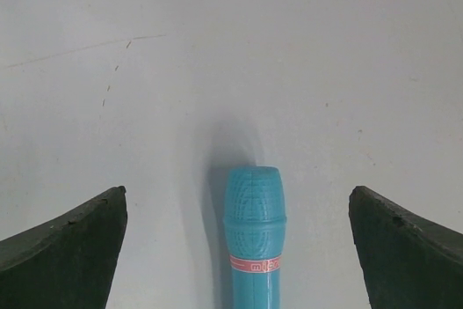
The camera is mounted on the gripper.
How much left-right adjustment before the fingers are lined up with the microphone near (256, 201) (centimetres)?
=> 1.1 centimetres to the right
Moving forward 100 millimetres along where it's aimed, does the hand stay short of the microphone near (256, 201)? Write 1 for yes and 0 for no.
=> 0
